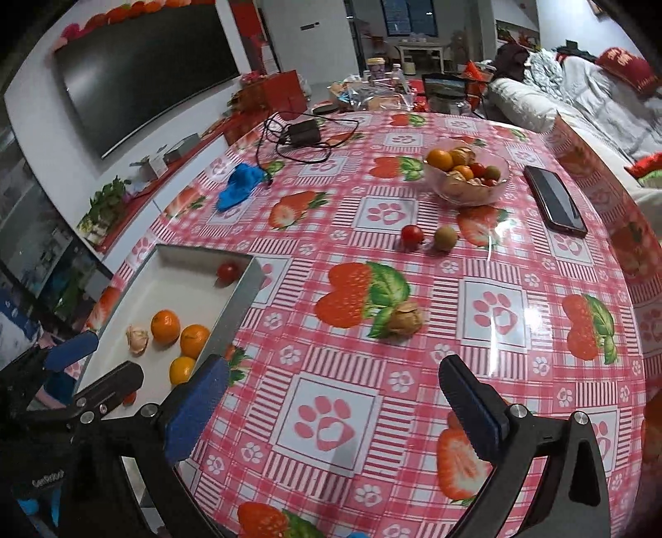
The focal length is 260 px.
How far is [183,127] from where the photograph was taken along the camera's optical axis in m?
1.677

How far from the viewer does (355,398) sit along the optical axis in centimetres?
18.4

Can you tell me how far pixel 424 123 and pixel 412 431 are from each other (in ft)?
1.930

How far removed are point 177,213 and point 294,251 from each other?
282mm

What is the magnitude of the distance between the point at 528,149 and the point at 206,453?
0.707 metres

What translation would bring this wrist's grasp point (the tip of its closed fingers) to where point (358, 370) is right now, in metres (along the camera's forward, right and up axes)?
(0.068, 0.019, -0.034)

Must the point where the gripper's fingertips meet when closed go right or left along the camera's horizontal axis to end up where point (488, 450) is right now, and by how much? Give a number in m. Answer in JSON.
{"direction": "right", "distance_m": 0.049}

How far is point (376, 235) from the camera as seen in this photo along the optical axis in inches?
11.18

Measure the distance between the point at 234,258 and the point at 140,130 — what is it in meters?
2.024

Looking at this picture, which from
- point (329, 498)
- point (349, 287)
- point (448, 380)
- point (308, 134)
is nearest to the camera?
point (448, 380)

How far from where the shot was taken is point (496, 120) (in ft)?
5.383

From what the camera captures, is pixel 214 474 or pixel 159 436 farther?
pixel 214 474

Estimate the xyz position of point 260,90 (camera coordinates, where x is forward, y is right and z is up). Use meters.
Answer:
(1.822, -0.692, 1.806)

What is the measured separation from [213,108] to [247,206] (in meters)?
2.545

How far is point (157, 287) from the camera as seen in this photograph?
311 mm

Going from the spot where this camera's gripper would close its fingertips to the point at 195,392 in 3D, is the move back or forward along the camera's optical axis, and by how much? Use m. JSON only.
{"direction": "back", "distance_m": 0.051}

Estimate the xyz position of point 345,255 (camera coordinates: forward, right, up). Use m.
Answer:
(0.275, 0.013, 0.030)

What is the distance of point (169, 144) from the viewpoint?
5.248 feet

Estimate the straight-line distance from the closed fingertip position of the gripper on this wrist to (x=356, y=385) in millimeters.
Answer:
78

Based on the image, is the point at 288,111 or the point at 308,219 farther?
the point at 288,111

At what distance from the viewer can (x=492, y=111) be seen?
68.15 inches

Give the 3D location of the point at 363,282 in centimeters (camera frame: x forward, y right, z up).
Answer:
(24.9, 2.9, 0.1)

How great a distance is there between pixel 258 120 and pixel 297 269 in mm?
2211

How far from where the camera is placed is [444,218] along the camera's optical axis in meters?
0.281

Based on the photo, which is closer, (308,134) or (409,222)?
(409,222)

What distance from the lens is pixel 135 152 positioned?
1299 mm

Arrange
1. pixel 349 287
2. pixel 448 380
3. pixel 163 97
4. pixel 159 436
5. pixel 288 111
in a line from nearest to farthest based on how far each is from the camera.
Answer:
pixel 159 436 < pixel 448 380 < pixel 349 287 < pixel 163 97 < pixel 288 111
